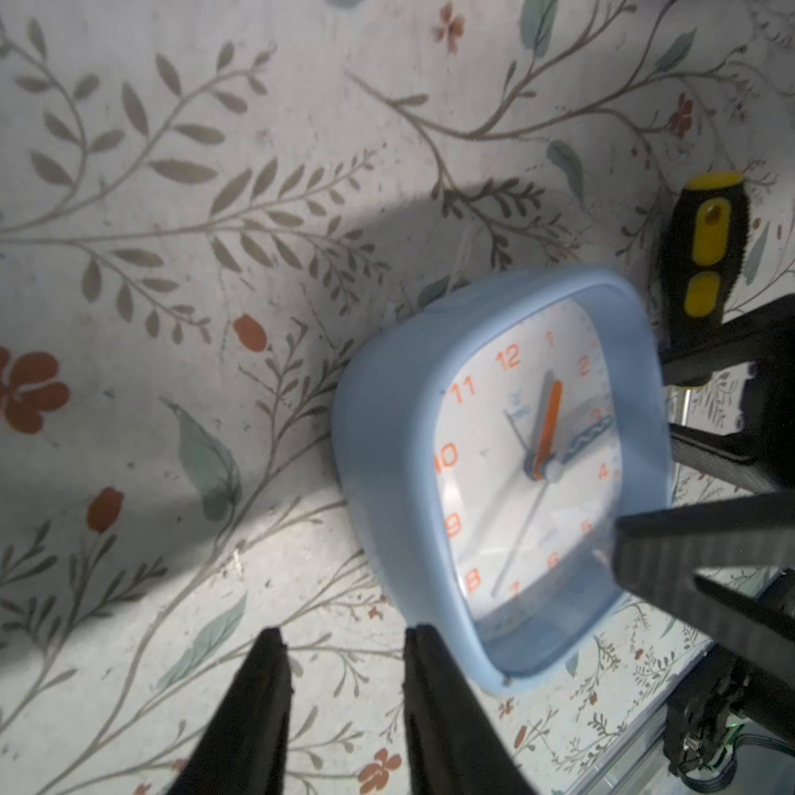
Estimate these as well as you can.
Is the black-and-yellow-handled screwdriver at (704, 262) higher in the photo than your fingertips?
Yep.
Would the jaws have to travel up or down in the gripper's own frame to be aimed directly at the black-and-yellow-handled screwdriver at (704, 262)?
Up.
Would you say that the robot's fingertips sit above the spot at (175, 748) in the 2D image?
Yep.
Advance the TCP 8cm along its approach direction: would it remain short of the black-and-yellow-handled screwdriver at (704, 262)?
Yep.
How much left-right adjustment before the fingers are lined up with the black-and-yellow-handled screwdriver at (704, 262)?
Right: 13.9cm.
